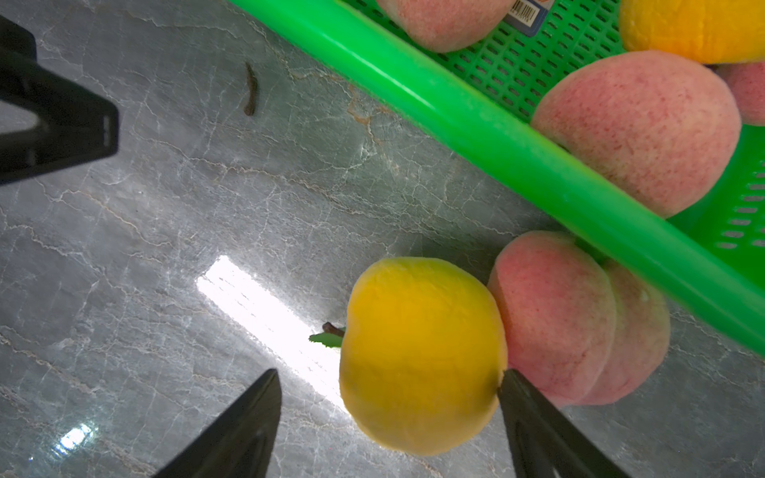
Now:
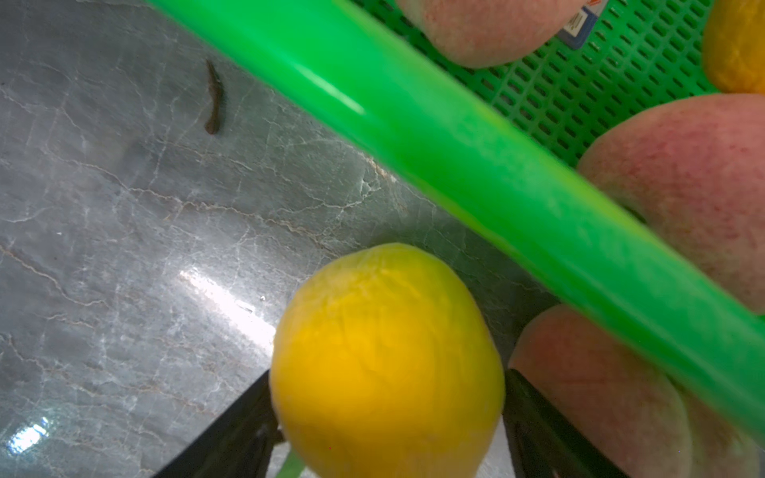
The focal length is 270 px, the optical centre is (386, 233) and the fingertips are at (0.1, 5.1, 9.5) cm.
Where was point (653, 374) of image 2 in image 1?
[583, 257]
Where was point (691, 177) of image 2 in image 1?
[590, 110]
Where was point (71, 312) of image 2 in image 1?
[147, 251]
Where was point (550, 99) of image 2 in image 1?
[511, 77]
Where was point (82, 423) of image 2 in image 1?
[152, 336]
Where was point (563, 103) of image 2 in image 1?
[522, 79]
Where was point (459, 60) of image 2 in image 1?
[428, 45]
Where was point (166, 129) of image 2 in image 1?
[216, 113]
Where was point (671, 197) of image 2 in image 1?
[579, 127]
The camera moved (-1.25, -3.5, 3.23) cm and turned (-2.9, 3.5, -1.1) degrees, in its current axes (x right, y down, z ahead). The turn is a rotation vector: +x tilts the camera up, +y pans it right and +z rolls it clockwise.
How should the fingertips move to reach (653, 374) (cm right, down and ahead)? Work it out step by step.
In image 1: (583, 257)
Lens distortion: small
Without the rotation = (583, 257) rotated by (2.9, -3.5, 1.1) degrees = (558, 246)
Shift in y = 246 - 374 = -128 px
Pixels from centre = 246 - 233 = 13 px
Depth = (focal length × move down - pixels from centre × move ahead) / shift = (270 × (-3.5) - 13 × 3.23) / (-128) = (-945 - 41.99) / (-128) = -986.99 / (-128) = 7.7 cm
Right of the camera ≈ 7.6 cm
Down from the camera ≈ 3.8 cm
Offset = (right, down, depth) - fingertips = (7.6, 3.8, 7.7) - (0.1, 5.1, 9.5) = (7.5, -1.3, -1.8) cm
Between the fingers? no
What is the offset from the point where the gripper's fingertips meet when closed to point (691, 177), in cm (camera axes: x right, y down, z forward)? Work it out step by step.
In image 1: (590, 110)
Lens distortion: small
Without the rotation = (590, 110) rotated by (2.9, -3.5, 1.1) degrees = (572, 103)
Shift in x = 572 - 691 = -119 px
Pixels from centre = 572 - 386 = 186 px
Depth = (focal length × move right - pixels from centre × move ahead) / shift = (270 × (-1.25) - 186 × 3.23) / (-119) = (-337.5 - 600.78) / (-119) = -938.28 / (-119) = 7.9 cm
Right of the camera ≈ 9.0 cm
Down from the camera ≈ -1.5 cm
Offset = (right, down, depth) - fingertips = (9.0, -1.5, 7.9) - (0.1, 5.1, 9.5) = (8.9, -6.6, -1.6) cm
Between the fingers? no
